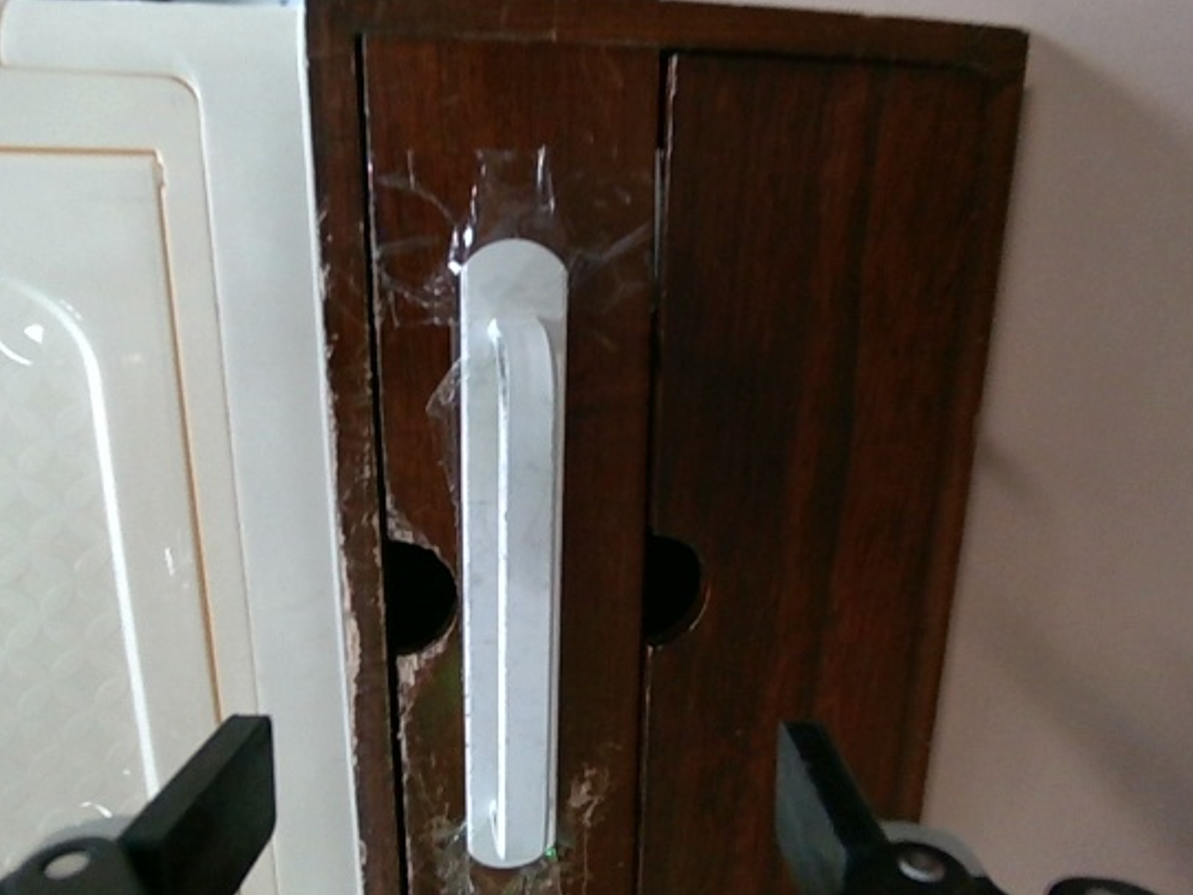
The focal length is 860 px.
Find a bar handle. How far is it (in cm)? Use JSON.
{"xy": [510, 583], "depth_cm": 22.8}
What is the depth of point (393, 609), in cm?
26.7
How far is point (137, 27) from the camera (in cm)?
21.4
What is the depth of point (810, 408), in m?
0.271
